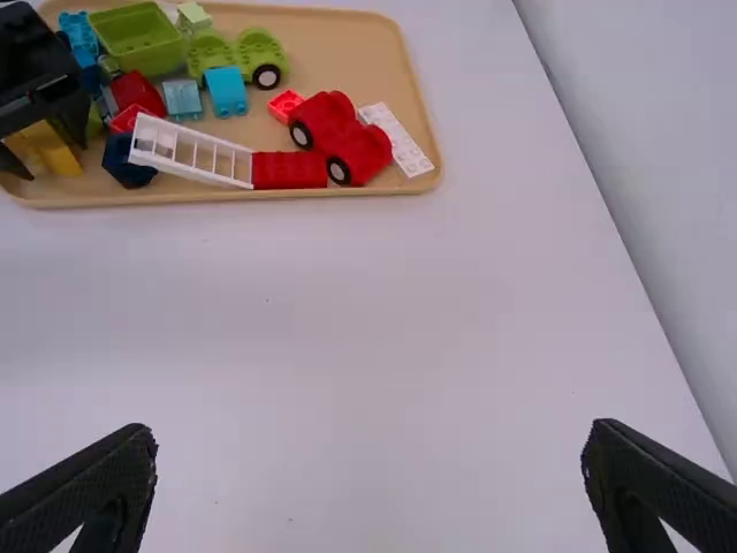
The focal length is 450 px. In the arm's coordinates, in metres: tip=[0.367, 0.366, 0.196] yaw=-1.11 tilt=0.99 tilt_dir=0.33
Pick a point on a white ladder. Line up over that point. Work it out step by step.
White ladder: pixel (167, 146)
Going straight down, the gripper lands at: (311, 511)
Offset right in the image: about -0.136 m
Offset up in the image: about 0.267 m
Image right, in the arm's axes = (cos(yaw), sin(yaw)) = (cos(-1.11), sin(-1.11)) = (0.445, -0.896)
Image up, in the arm's axes = (-sin(yaw), cos(yaw)) = (0.896, 0.445)
Move = offset right * image right + offset up * image up = -0.136 * (0.445, -0.896) + 0.267 * (0.896, 0.445) = (0.179, 0.241) m
New position = tip + move = (0.367, 0.366) + (0.179, 0.241) = (0.546, 0.607) m
Length of the move = sqrt(0.179^2 + 0.241^2) = 0.300 m
Lined up already (within 0.02 m)? 0.300 >= 0.02, so no
